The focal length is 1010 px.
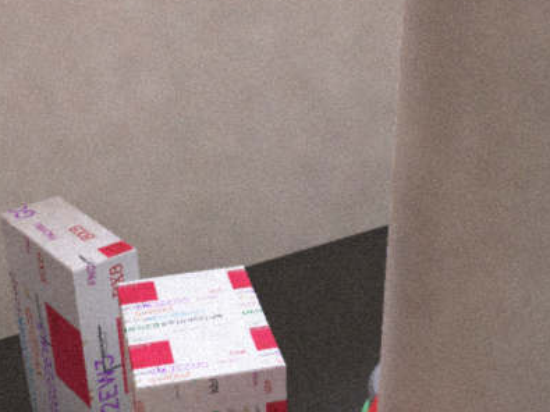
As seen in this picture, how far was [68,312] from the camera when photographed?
537 mm

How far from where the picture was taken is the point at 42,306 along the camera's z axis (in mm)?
568

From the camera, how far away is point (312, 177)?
0.832 m

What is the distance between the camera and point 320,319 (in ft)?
2.478

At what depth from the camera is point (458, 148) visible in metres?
0.216

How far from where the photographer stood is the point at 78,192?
0.730 m

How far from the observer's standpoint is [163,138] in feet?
2.457

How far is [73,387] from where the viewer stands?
1.859 ft
